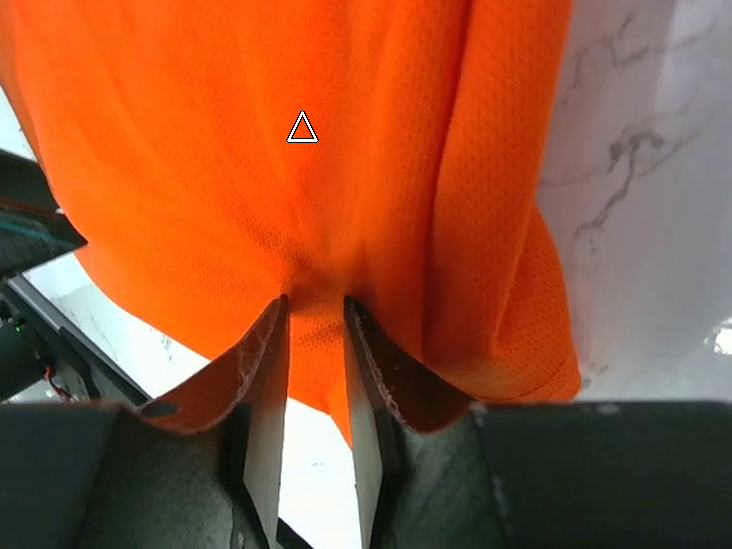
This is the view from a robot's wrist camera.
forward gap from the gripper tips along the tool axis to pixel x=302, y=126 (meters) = 0.022
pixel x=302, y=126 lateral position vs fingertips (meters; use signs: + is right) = -0.003
